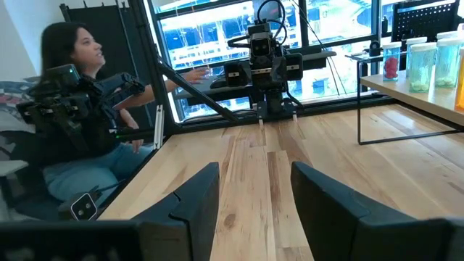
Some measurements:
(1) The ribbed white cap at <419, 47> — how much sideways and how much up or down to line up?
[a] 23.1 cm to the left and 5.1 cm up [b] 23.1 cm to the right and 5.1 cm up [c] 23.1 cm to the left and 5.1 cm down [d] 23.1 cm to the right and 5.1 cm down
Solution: [b]
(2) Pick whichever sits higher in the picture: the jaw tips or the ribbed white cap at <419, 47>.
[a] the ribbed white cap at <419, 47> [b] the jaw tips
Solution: [a]
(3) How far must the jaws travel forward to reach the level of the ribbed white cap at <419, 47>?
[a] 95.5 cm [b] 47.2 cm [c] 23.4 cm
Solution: [c]
